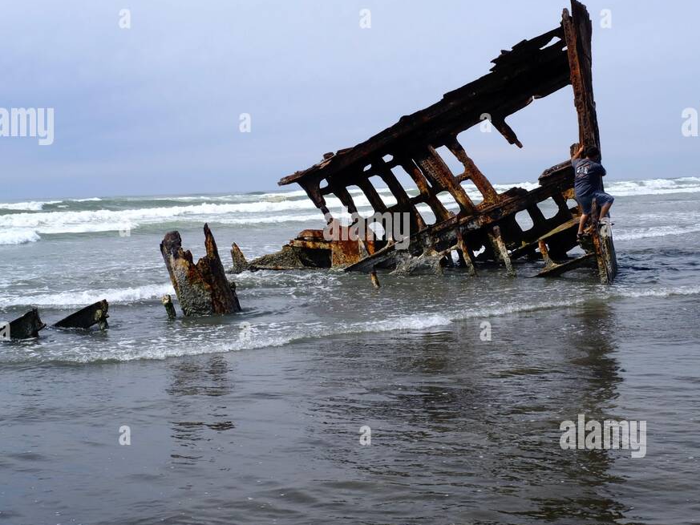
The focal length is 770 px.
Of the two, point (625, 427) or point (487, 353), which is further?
point (487, 353)

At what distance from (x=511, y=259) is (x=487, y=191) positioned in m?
1.22

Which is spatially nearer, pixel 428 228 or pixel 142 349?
pixel 142 349

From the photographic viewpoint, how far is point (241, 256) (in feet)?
50.8

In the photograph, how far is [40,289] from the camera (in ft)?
43.8

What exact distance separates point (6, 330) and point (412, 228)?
22.8 feet

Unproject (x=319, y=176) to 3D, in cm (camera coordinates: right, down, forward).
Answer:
(-54, -151, 1367)

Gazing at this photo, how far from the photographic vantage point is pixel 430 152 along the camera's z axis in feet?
42.2

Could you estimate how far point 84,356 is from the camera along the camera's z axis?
764 cm

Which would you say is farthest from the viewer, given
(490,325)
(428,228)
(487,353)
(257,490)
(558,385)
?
(428,228)

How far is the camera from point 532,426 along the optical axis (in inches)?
182

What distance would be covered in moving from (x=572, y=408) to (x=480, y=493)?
5.26ft

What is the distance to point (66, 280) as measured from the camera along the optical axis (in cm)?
1451

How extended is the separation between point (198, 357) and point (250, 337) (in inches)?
40.1

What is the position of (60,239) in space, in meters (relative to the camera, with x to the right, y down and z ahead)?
(-10.04, -0.81, 27.10)

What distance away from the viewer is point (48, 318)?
10579 millimetres

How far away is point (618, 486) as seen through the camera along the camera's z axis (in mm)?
3613

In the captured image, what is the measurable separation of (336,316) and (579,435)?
5.38 metres

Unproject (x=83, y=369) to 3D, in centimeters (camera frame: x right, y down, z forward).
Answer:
(-244, 98, 716)

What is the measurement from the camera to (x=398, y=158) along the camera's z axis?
1310 cm

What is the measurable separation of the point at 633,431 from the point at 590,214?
6970 mm

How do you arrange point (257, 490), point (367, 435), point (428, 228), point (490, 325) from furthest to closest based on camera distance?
point (428, 228) → point (490, 325) → point (367, 435) → point (257, 490)

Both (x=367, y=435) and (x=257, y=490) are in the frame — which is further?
(x=367, y=435)
